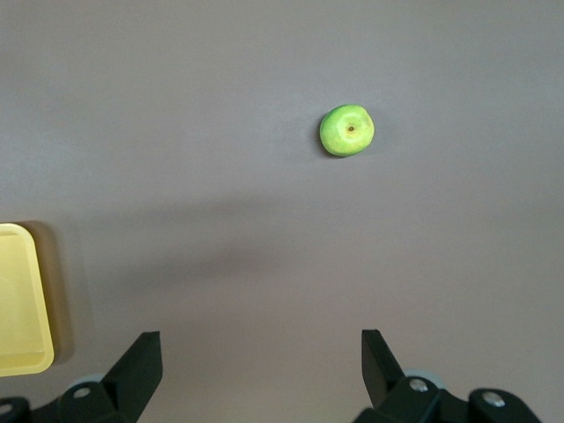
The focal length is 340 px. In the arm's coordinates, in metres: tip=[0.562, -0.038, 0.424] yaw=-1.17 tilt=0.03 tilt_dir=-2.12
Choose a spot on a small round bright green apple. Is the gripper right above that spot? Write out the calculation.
Small round bright green apple: pixel (347, 127)
Where the gripper would land: (270, 212)
Error right in the picture ≈ 0.119 m
Error up in the picture ≈ 0.137 m
Picture right, in the arm's axes = (cos(yaw), sin(yaw)) = (cos(-1.17), sin(-1.17)) = (0.390, -0.921)
Picture up, in the arm's axes = (-sin(yaw), cos(yaw)) = (0.921, 0.390)
Move = error right · picture right + error up · picture up = 0.119 · (0.390, -0.921) + 0.137 · (0.921, 0.390) = (0.173, -0.056) m
Target = tip + move = (0.562, -0.038) + (0.173, -0.056) = (0.735, -0.094) m
Distance to move = √(0.173² + (-0.056)²) = 0.182 m
Lined up (within 0.02 m)? 0.182 ≥ 0.02, so no
